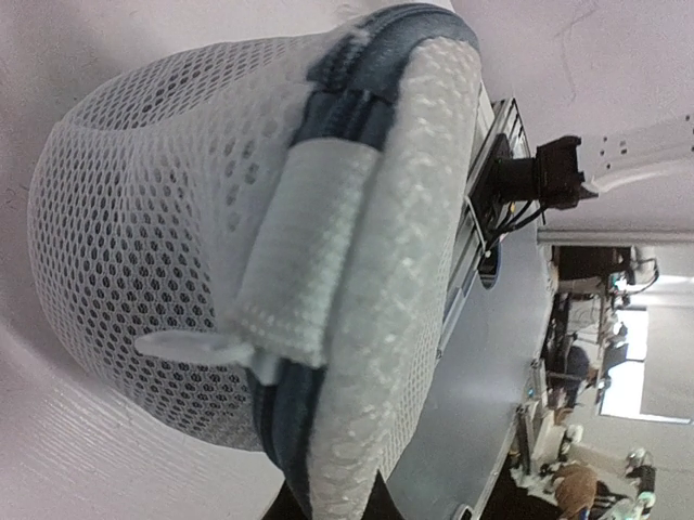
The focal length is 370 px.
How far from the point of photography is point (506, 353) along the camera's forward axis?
58.9cm

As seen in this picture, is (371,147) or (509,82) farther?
(509,82)

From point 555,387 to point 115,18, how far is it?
3388mm

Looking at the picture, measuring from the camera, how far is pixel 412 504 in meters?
0.372

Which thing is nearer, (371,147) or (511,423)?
(371,147)

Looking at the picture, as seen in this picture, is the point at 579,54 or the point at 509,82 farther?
the point at 509,82

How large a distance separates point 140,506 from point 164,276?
19.0cm

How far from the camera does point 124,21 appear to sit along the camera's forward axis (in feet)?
0.506

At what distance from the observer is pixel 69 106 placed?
140 mm

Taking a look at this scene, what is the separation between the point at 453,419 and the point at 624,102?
565 mm

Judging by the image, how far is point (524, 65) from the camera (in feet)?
1.672

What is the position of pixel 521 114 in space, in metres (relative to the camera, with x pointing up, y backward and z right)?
(0.253, -0.579, 0.330)

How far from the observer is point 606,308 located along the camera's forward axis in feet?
7.930

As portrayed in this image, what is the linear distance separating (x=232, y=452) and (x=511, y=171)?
0.464 meters

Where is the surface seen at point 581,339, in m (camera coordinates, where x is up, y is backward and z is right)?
(-0.751, -2.728, 2.154)

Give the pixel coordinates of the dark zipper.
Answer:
(284,418)

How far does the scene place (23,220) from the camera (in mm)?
128

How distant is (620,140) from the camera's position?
31.9cm
